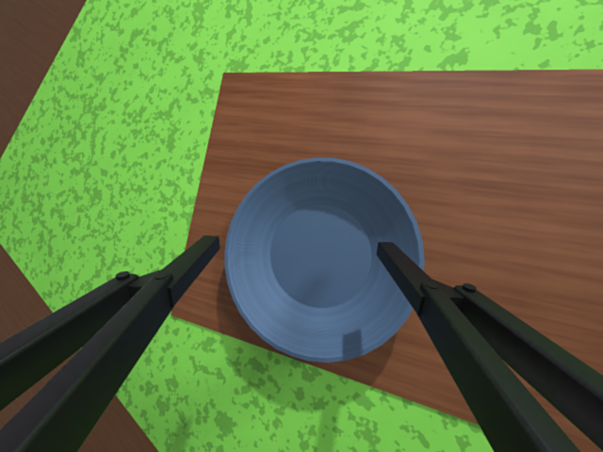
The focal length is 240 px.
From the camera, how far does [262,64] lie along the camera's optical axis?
242 millimetres

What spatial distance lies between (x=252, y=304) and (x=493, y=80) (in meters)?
0.26

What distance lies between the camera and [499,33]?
18.6 centimetres

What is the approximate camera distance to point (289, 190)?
205 mm

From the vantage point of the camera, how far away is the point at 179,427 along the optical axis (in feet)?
0.75

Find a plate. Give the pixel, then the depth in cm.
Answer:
(320, 259), 20.1 cm

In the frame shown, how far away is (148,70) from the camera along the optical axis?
284mm

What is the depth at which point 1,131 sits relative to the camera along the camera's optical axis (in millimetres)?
1716

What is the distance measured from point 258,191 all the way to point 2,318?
237.9 centimetres

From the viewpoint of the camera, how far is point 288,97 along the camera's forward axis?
0.23 meters

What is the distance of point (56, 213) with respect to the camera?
30.5cm

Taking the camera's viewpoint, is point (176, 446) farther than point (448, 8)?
Yes

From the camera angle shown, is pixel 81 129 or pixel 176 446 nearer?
pixel 176 446

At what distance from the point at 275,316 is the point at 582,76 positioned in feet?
0.94

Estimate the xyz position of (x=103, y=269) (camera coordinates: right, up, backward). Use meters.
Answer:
(-0.229, -0.051, -0.274)

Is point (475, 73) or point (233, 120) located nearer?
point (475, 73)

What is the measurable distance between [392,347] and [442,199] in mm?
122

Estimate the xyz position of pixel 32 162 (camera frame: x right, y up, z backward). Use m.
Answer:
(-0.371, 0.088, -0.327)
